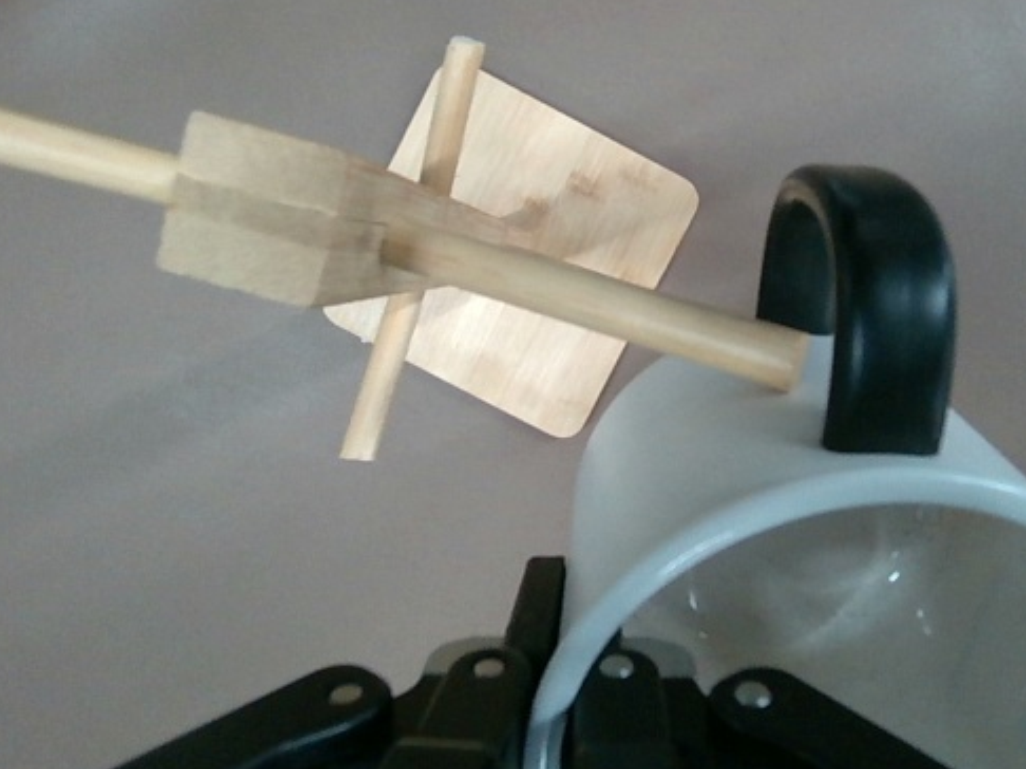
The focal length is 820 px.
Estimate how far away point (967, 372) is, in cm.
47.4
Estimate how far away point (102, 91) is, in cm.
45.4
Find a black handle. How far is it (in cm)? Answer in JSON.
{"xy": [858, 267], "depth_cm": 11.3}
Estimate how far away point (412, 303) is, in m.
0.243
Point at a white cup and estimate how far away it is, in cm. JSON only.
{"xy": [934, 590], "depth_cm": 17.9}
